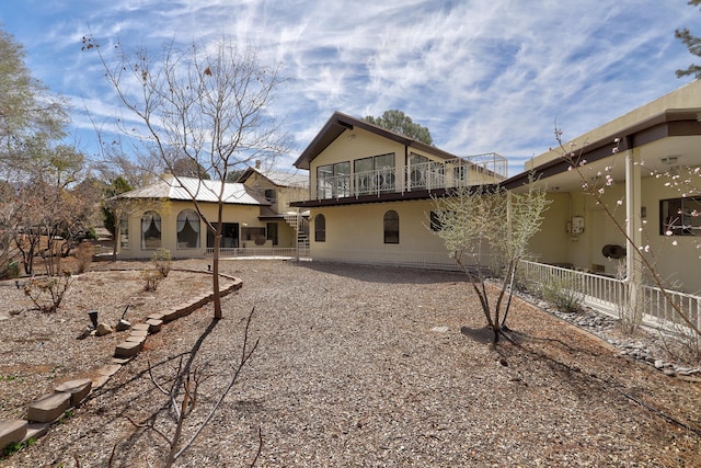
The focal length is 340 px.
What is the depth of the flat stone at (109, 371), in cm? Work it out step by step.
Edge pixels: (97, 370), (121, 367)
Real span ≈ 29.4 cm
Apparent span = sqrt((121 - 97)^2 + (370 - 367)^2) = 24 px
Distance = focal length * real span / apparent span = 340 * 29.4 / 24 = 416.5 cm
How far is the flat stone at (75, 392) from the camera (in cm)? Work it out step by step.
Edge pixels: (54, 390), (91, 390)
Real span ≈ 37.3 cm
Apparent span = 91 - 54 = 37 px
Distance = focal length * real span / apparent span = 340 * 37.3 / 37 = 342.8 cm
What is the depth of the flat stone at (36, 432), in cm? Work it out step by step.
Edge pixels: (22, 441), (50, 425)
Real span ≈ 28.1 cm
Apparent span = sqrt((50 - 22)^2 + (441 - 425)^2) = 32 px
Distance = focal length * real span / apparent span = 340 * 28.1 / 32 = 298.6 cm
